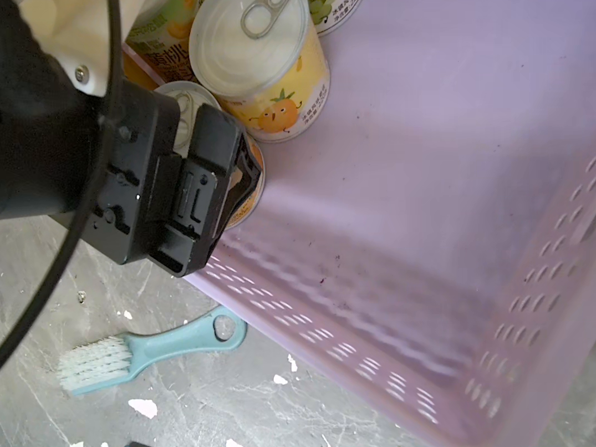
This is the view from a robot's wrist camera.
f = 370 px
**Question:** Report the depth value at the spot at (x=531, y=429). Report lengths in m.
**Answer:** Approximately 0.138 metres.

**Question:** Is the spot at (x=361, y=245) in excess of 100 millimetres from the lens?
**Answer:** yep

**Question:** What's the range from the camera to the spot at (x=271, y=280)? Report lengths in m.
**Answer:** 0.256 metres.

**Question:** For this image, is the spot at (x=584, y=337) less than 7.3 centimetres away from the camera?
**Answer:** nope

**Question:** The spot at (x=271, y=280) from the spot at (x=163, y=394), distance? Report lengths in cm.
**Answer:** Looks like 11.6 centimetres.

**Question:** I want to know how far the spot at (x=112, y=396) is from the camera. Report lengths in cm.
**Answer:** 26.9 centimetres or so.

